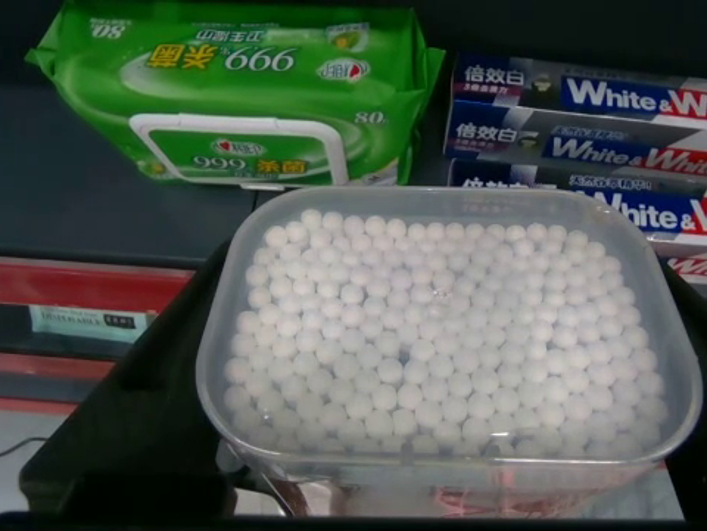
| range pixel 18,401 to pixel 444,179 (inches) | 46.8 |
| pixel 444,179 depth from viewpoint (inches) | 13.1 |
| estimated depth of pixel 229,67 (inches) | 10.0 |
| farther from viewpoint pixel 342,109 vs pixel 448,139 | pixel 448,139 |
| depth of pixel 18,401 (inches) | 44.3 |
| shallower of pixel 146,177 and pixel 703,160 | pixel 703,160 |
